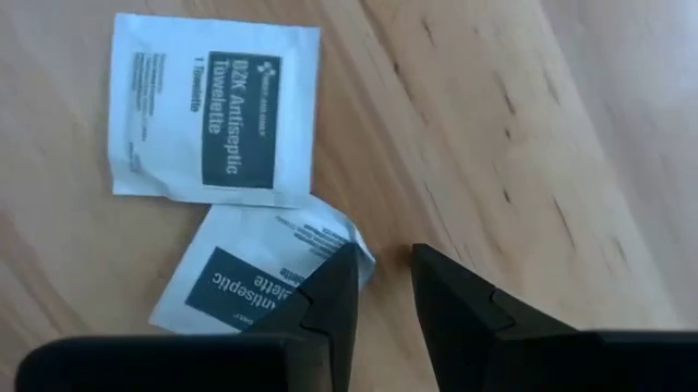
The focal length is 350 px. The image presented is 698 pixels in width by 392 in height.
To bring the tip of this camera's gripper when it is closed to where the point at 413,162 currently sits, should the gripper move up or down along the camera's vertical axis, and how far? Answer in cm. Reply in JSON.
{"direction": "up", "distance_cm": 2.9}

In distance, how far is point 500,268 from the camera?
0.373 ft

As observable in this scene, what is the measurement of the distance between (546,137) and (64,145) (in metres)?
0.14

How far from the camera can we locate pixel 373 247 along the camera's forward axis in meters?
0.11

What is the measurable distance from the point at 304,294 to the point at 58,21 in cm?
10.3

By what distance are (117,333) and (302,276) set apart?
63 mm

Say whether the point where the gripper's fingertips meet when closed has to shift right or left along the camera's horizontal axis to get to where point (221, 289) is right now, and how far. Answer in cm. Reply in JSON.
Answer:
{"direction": "left", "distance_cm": 5.1}

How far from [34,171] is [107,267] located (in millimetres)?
35

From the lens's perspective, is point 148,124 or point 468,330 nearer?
point 468,330

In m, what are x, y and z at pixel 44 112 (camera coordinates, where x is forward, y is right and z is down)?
(0.101, -0.090, -0.024)

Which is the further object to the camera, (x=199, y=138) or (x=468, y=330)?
(x=199, y=138)

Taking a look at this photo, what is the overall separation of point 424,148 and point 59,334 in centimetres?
13.0

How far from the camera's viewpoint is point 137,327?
0.367ft

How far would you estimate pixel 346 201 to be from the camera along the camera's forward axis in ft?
0.35

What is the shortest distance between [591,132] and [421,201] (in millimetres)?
57

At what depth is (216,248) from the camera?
0.349 ft

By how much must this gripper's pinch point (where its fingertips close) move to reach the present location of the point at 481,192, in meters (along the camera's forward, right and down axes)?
(0.000, 0.029, -0.020)

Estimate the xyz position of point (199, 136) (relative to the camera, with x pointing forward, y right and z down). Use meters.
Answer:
(0.102, -0.045, -0.017)

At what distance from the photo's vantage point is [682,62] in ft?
0.35

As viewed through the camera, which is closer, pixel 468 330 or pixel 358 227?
pixel 468 330

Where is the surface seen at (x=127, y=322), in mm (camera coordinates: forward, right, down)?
(112, -73, 41)

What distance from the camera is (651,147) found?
0.11 m

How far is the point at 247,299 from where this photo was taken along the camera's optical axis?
0.11 metres

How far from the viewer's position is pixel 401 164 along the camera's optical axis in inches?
4.22

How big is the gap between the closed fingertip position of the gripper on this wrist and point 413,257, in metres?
0.01
